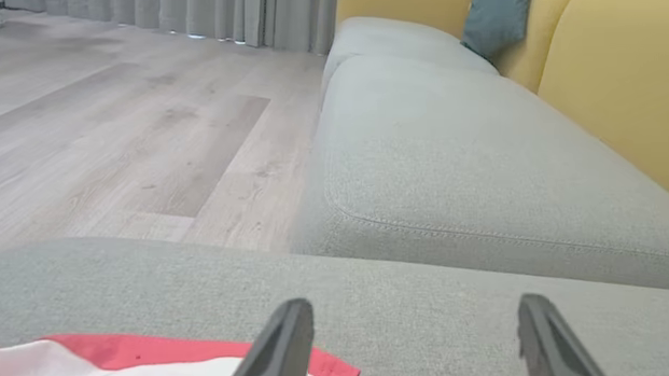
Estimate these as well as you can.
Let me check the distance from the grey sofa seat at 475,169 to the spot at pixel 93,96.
Approx. 70.4 inches
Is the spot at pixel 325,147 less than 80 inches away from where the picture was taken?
Yes
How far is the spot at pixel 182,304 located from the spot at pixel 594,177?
Approx. 23.2 inches
